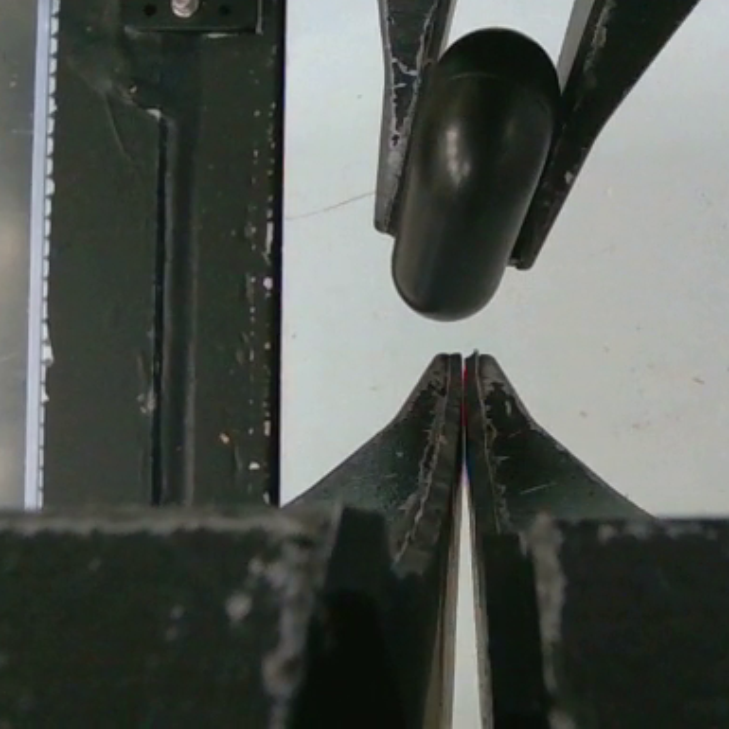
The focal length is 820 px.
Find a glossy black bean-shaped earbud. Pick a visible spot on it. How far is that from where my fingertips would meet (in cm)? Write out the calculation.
Where the fingertips would meet: at (464, 371), depth ≈ 14.9 cm
Glossy black bean-shaped earbud: at (491, 89), depth ≈ 14.1 cm
Ahead = object depth - fingertip depth = 14.1 - 14.9 = -0.8 cm
Right of the fingertips ≈ 0.5 cm
Down from the fingertips ≈ -5.0 cm
Distance = √(ahead² + right² + down²) = √((-0.8)² + 0.5² + (-5.0)²) = 5.1 cm
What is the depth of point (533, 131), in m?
0.14
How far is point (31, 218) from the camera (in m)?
0.43
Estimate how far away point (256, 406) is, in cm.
42.6
